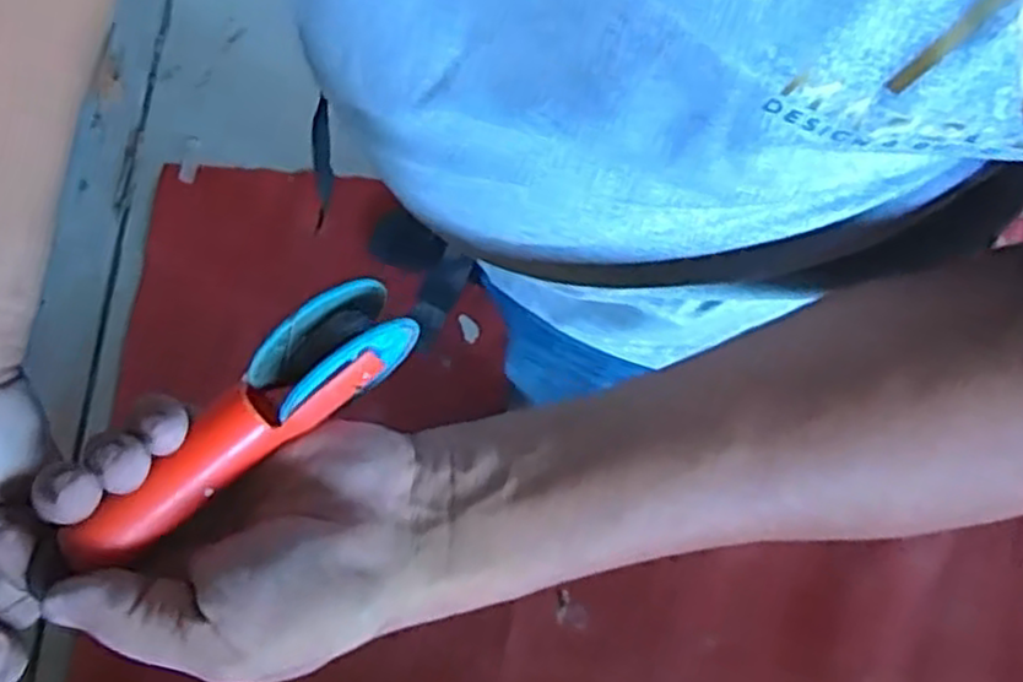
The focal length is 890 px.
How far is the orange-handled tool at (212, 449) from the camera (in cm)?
29.1
